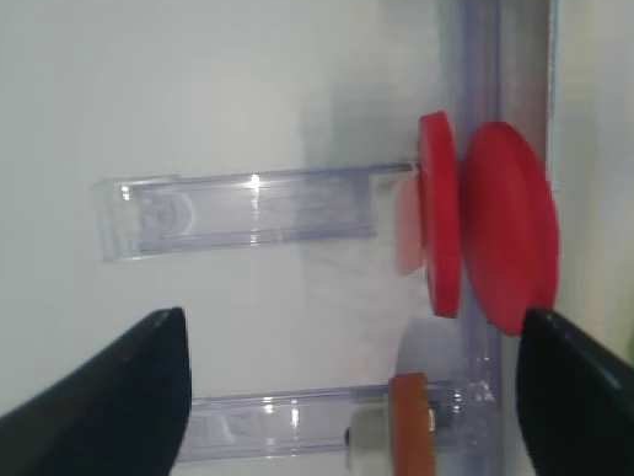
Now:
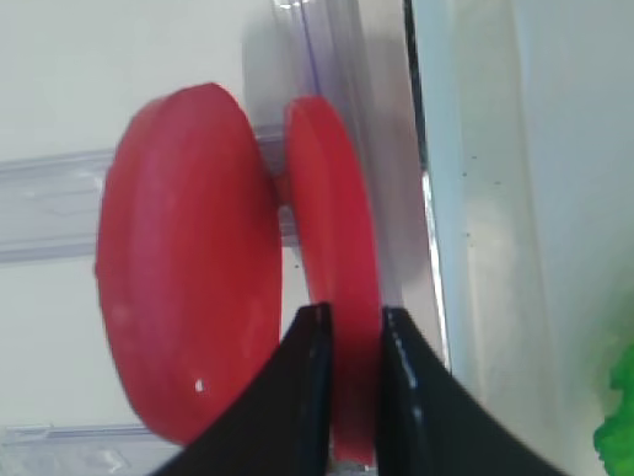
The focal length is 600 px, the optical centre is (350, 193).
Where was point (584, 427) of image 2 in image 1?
hidden
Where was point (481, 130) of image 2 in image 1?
[564, 161]
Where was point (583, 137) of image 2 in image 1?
[625, 167]
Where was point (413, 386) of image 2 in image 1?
on the gripper
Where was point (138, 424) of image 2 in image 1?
[286, 387]
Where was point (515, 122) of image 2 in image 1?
[585, 156]
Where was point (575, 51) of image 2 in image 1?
[622, 115]
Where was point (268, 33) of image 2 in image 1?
[443, 94]
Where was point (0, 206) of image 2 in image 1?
[233, 200]
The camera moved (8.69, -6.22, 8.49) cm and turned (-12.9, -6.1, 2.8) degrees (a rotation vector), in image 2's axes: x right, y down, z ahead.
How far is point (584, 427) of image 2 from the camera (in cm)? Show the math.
In image 1: hidden, so can't triangulate
Depth ≈ 21.4 cm
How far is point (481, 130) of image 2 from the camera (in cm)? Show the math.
In image 1: (564, 161)
Lens distortion: small
Corrected for the turn = (564, 161) rotated by (12.9, 6.1, -2.8) degrees = (645, 3)
Shift in x = 645 - 481 = 164 px
Pixels from centre = 645 - 350 = 295 px
Depth = (focal length · move right - pixels from centre · move ahead) / shift = (600 · 8.69 - 295 · 8.49) / 164 = (5214 - 2504.55) / 164 = 2709.45 / 164 = 16.5 cm
